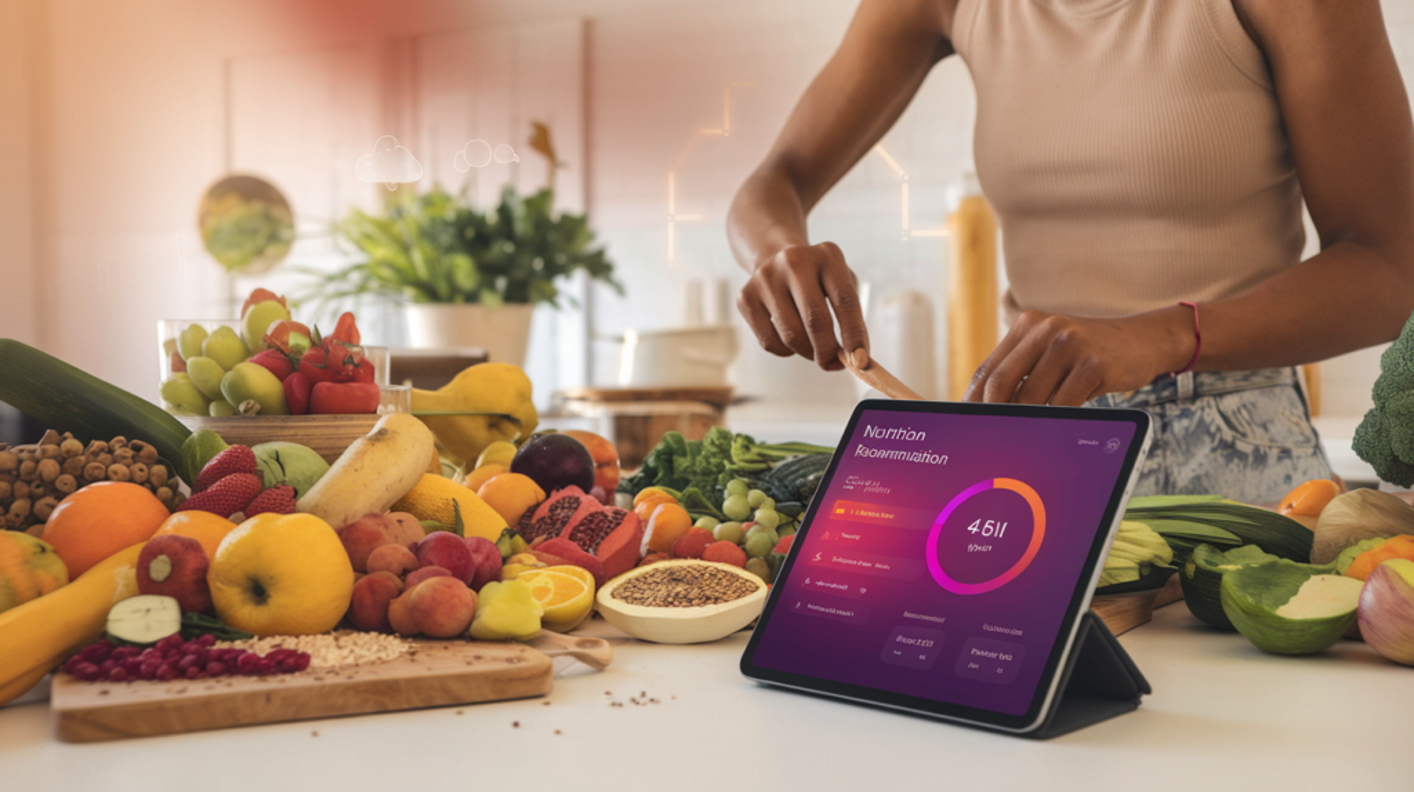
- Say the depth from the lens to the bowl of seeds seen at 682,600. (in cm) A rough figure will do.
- 85 cm.
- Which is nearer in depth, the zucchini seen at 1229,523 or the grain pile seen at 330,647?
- I'd say the grain pile.
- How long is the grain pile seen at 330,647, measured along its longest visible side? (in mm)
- I'd guess 110 mm.
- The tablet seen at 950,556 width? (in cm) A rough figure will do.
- It's about 25 cm across.
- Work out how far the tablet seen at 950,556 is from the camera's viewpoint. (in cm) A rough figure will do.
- I'd estimate 72 cm.
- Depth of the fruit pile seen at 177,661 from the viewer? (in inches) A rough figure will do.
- Approximately 28 in.
